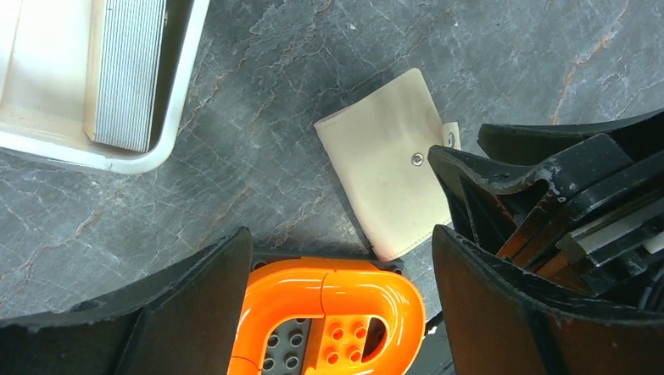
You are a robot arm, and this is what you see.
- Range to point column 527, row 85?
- It's roughly 11.1 in from the lens.
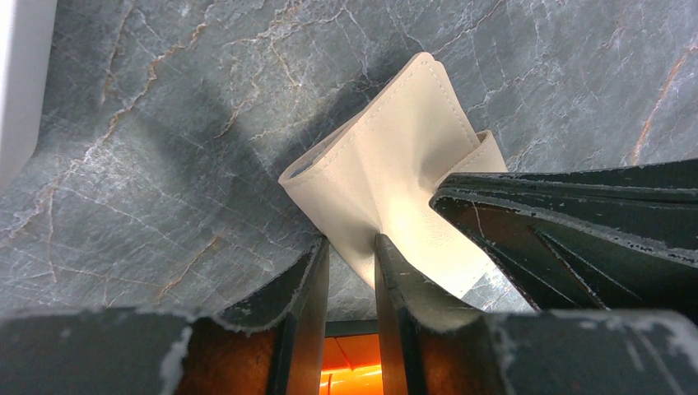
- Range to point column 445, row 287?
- It's roughly 7.1 in from the lens.
